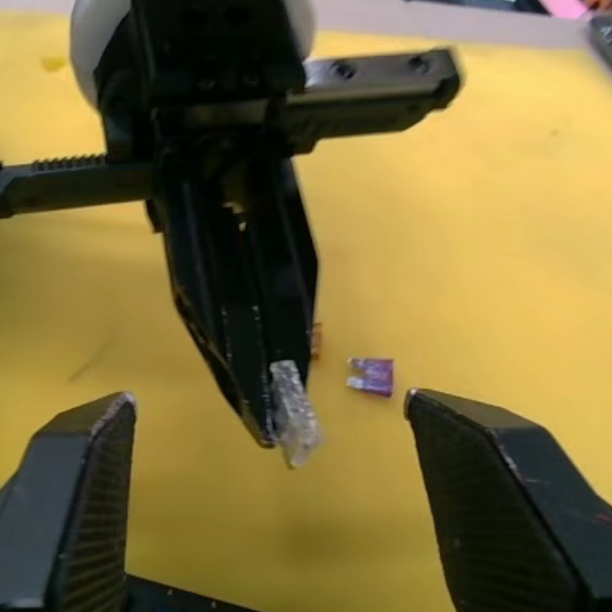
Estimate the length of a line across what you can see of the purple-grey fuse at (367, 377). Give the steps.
Physical size ≈ 1.9 cm
Endpoints: (348, 377), (394, 377)
Size in the image = 394 - 348 = 46 px
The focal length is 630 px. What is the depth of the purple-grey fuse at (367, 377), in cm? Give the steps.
Depth = focal length · physical size / size in the image = 630 · 1.9 / 46 = 26.0 cm
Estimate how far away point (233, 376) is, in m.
0.14
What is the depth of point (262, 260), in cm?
14.6
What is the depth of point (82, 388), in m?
0.24
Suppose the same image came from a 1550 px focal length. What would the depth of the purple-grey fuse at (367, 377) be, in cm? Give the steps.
Depth = focal length · physical size / size in the image = 1550 · 1.9 / 46 = 64.0 cm
